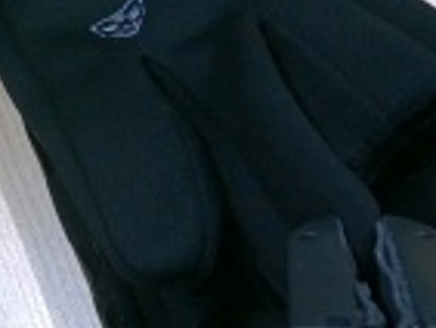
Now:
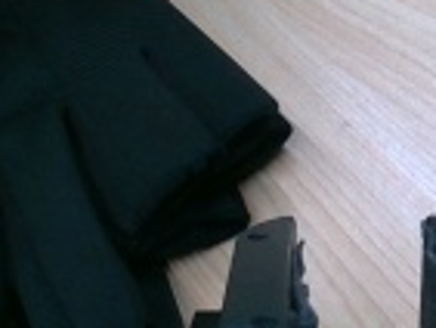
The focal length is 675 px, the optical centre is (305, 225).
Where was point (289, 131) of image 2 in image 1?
out of view
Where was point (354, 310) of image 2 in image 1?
out of view
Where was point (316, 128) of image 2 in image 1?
out of view
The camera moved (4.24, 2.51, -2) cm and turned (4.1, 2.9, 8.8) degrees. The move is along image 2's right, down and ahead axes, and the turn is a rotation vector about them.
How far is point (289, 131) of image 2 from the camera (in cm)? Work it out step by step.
Same point in image 1: out of view, so can't triangulate
Depth ≈ 18.7 cm
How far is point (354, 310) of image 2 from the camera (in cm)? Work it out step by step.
Same point in image 1: out of view, so can't triangulate
Depth ≈ 16.0 cm
